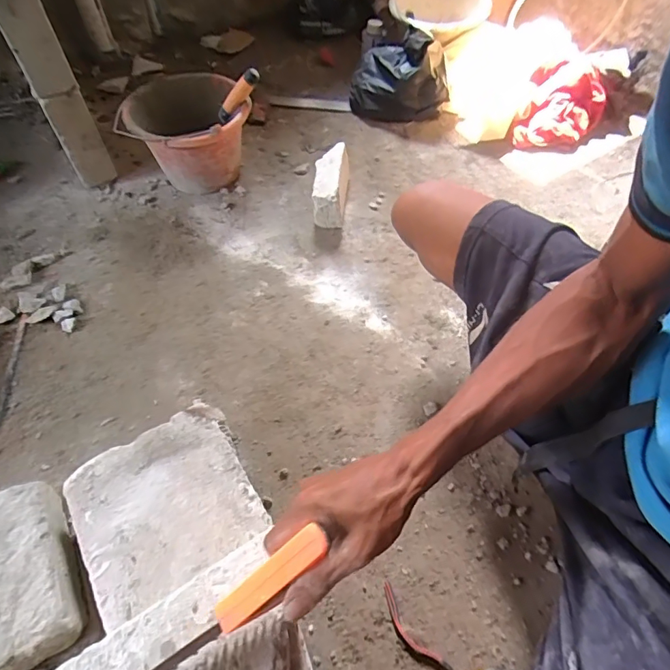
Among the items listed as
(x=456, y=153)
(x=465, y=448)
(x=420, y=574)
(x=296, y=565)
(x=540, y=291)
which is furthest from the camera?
(x=456, y=153)

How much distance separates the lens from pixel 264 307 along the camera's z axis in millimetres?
841

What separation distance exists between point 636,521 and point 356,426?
15.46 inches

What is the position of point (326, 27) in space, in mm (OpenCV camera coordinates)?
(-25, -958, 1416)

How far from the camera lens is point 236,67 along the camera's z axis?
1.437 metres

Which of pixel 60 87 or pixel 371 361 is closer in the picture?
pixel 371 361

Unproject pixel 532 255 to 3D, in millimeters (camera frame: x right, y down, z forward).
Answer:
(223, -90, 517)

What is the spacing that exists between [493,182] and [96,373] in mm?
903

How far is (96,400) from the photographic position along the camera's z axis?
74.3 centimetres

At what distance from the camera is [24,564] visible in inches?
20.97

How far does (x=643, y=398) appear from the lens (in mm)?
387

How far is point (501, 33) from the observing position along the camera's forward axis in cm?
120.3

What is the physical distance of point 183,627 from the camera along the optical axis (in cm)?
43.0

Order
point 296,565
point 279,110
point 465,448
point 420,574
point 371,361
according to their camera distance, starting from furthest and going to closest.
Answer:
point 279,110 → point 371,361 → point 420,574 → point 465,448 → point 296,565

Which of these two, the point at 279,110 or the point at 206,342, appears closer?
the point at 206,342

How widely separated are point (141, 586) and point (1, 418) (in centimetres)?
40.3

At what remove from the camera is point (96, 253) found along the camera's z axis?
92.4 centimetres

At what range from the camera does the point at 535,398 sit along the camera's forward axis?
371 mm

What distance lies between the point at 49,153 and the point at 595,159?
1.369m

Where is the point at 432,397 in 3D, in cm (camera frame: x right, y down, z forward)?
(15.6, 9.9, 73.7)

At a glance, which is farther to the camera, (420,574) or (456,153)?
(456,153)

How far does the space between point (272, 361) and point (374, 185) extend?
50.4 centimetres

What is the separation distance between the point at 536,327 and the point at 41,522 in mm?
610
